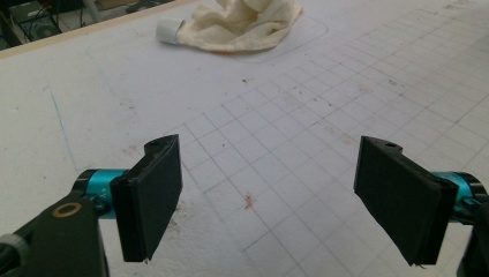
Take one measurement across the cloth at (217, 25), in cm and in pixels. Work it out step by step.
Real span ≈ 17.0 cm
Opposite edges: (158, 25), (291, 25)
Apparent span = 291 − 158 = 133 px
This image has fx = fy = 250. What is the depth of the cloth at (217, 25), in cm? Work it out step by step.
Distance from the camera = focal length × real span / apparent span = 250 × 17.0 / 133 = 32.0 cm
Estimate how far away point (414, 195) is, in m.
0.070
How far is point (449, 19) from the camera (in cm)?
33.5
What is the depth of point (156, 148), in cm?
9.1
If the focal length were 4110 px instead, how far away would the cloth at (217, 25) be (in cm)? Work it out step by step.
Distance from the camera = focal length × real span / apparent span = 4110 × 17.0 / 133 = 525.3 cm
